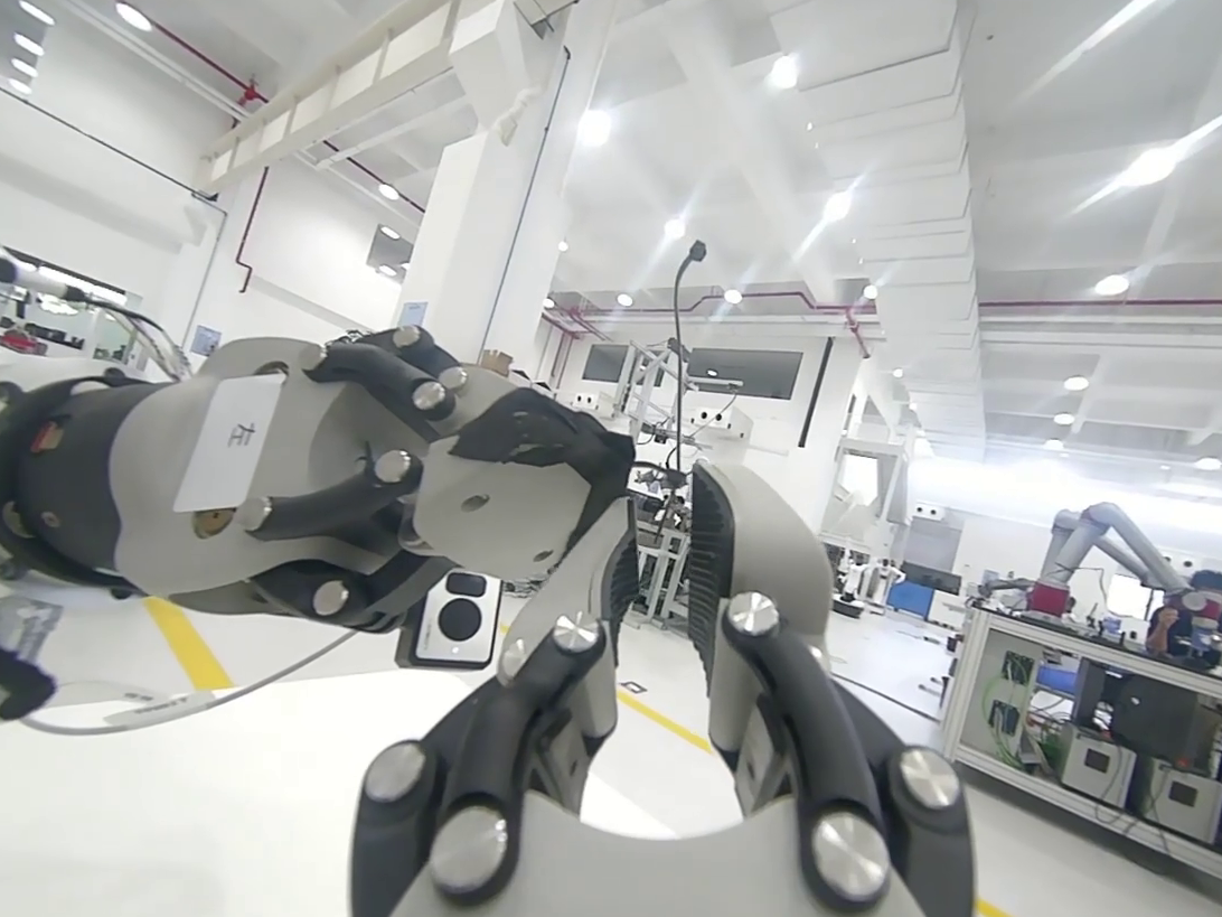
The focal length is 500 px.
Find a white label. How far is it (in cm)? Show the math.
Location: (245, 402)
Edges: (207, 509), (254, 376)
Apparent size = √((254 - 207)² + (509 - 376)²) = 141 px
Actual size ≈ 3.8 cm
Depth = focal length · actual size / apparent size = 500 · 3.8 / 141 = 13.5 cm
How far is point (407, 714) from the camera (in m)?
0.566
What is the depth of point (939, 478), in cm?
613.0
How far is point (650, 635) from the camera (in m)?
3.808
